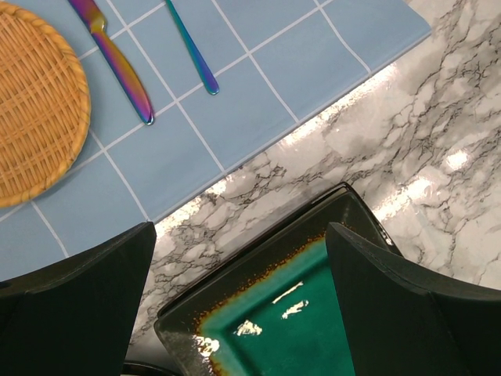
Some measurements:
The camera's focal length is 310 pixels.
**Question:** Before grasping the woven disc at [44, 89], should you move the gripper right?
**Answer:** Nope.

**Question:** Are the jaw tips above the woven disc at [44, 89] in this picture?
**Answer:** Nope.

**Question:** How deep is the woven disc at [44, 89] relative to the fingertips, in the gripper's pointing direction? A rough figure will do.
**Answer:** 0.16 metres.

